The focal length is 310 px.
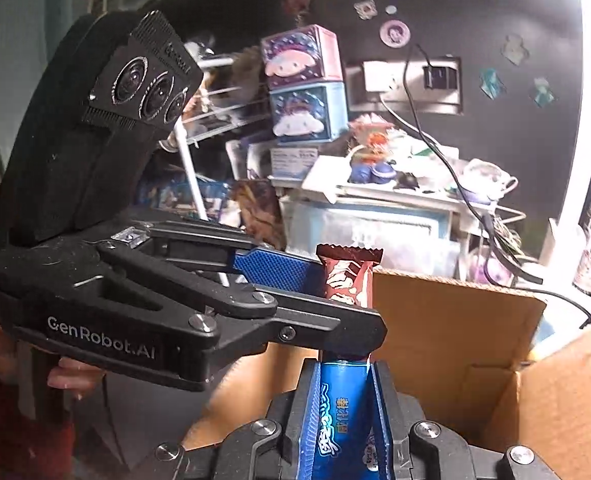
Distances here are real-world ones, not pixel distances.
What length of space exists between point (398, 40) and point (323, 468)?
0.557m

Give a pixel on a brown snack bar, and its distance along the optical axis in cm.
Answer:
[348, 274], 14.1 cm

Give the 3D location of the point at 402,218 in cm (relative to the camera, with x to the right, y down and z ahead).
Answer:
(13.4, -3.0, 38.1)

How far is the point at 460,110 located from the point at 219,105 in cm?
39.7

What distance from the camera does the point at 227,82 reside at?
0.496m

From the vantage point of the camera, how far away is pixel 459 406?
20.8cm

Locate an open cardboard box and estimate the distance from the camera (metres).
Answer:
(468, 330), 0.175 metres

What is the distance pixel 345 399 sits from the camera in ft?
0.336

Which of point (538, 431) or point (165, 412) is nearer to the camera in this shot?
point (538, 431)

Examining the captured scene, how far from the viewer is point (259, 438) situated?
0.070m

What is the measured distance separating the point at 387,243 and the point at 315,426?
0.313m

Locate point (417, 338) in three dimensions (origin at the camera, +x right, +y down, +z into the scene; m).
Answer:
(0.084, 0.068, 0.199)

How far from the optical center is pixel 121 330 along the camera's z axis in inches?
2.53

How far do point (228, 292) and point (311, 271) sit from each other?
6.8 cm

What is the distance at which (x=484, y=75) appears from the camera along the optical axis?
37.5 centimetres

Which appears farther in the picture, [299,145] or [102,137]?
[299,145]

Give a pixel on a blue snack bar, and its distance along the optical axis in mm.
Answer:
[341,422], 99 mm

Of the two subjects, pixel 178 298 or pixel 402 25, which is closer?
pixel 178 298

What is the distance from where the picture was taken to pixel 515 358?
0.537ft

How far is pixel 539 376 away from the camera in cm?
14.1
